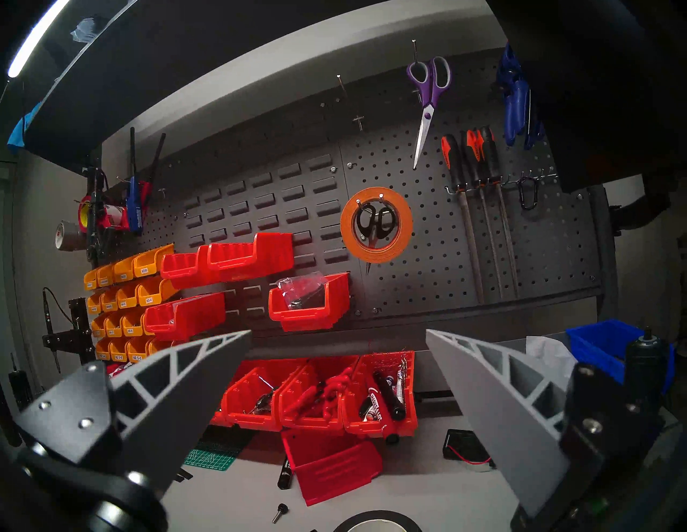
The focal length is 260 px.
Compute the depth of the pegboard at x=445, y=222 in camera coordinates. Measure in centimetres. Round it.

48 centimetres.

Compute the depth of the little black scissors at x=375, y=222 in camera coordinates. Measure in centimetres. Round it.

44 centimetres.

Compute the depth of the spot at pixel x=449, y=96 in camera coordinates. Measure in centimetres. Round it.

47 centimetres.

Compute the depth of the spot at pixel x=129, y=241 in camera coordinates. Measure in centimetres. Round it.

74 centimetres.

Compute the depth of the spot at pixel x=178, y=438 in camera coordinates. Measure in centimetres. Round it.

6 centimetres.

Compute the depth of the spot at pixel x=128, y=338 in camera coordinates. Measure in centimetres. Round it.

69 centimetres.

